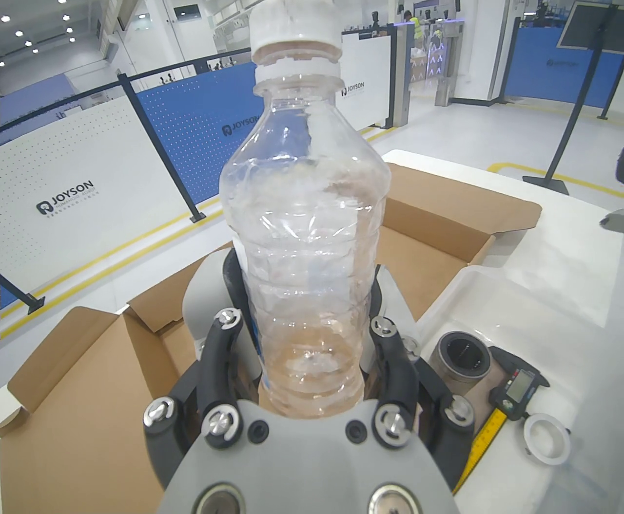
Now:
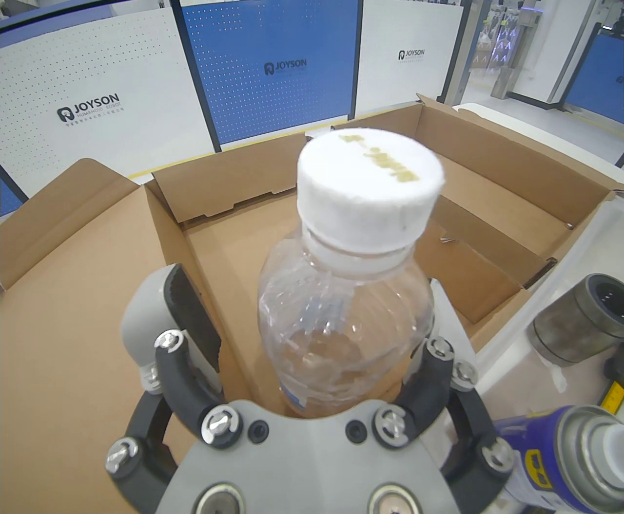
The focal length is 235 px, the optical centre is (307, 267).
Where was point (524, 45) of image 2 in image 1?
[455, 54]
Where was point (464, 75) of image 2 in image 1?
[405, 95]
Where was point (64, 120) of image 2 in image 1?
[44, 213]
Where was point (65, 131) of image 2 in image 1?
[46, 222]
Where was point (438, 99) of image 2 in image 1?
[387, 125]
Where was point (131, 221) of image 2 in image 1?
[116, 349]
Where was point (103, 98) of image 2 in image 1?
[78, 186]
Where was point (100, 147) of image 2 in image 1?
[81, 230]
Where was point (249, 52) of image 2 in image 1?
[206, 120]
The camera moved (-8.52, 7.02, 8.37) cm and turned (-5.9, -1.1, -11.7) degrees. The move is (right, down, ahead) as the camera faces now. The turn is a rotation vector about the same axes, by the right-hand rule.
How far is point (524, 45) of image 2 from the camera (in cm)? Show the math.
Same point in image 1: (455, 54)
Lens distortion: too large to triangulate
Depth ≈ 285.7 cm
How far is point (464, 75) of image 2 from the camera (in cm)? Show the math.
Same point in image 1: (405, 95)
Lens distortion: too large to triangulate
Depth ≈ 254.6 cm
